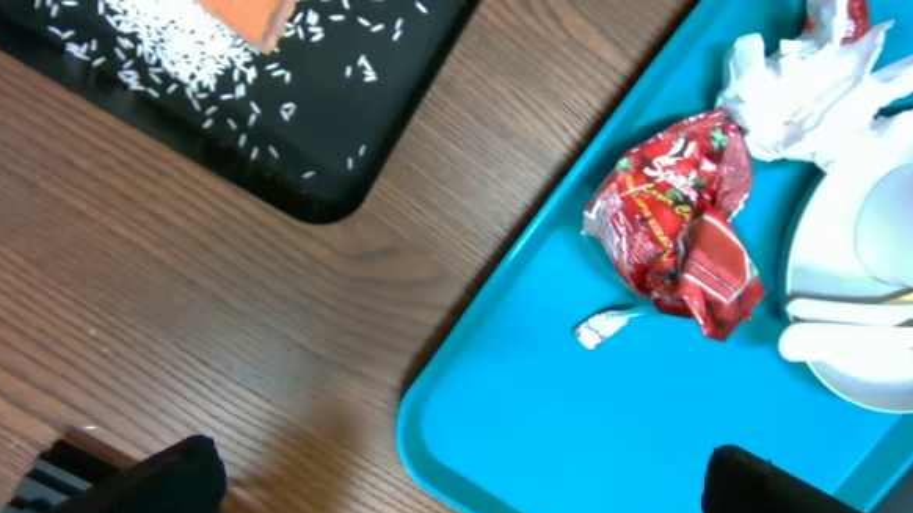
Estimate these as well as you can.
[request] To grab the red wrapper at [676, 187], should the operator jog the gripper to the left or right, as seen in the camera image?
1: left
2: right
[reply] 2
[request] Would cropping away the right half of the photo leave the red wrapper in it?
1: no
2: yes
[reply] 1
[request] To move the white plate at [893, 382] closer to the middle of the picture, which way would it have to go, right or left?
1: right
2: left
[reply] 2
